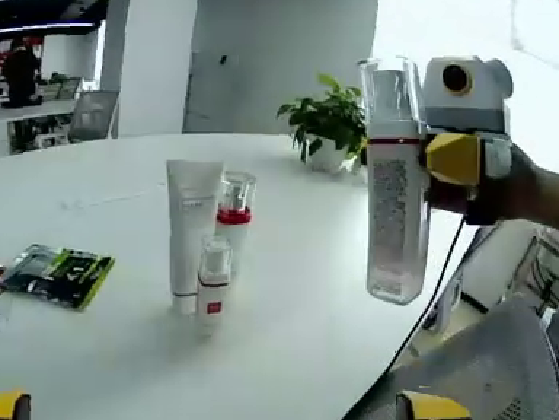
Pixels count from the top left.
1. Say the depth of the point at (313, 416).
25.0 cm
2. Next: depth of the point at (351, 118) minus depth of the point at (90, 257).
63.5 cm
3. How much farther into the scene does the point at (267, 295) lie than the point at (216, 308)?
11.8 cm
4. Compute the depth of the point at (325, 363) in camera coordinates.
31.8 cm
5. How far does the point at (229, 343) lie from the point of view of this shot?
31.4 cm
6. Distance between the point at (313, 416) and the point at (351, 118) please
94.8 cm
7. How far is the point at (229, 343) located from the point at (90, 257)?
24.6 cm
